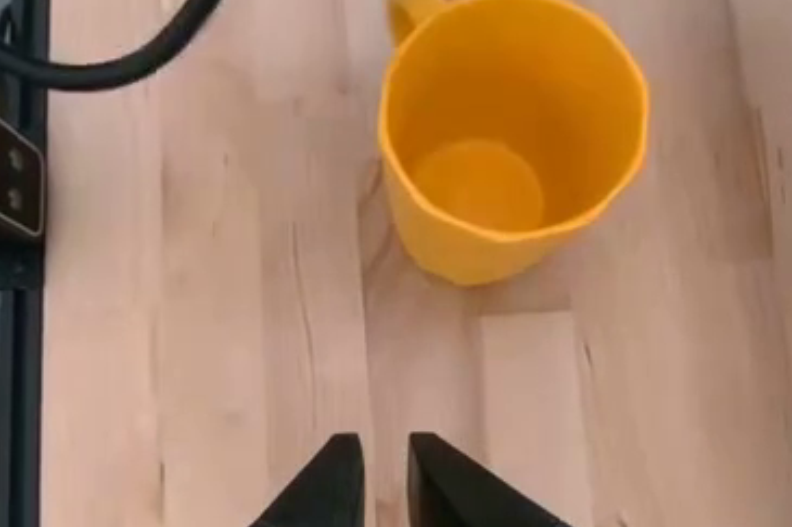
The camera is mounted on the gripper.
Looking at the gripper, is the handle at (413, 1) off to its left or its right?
From what I can see, right.
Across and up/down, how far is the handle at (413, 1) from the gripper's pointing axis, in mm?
The gripper should go 24 mm to the right and 84 mm up.
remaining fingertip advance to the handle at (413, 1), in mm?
Estimated 209 mm.
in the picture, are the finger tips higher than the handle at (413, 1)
No.
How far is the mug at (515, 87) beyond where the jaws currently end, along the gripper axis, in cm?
The mug at (515, 87): 18.6 cm.
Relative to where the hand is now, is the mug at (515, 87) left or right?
Pretty sure it's right.
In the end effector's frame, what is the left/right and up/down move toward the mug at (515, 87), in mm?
The in-plane displacement from the gripper axis to the mug at (515, 87) amounts to 61 mm to the right and 52 mm up.
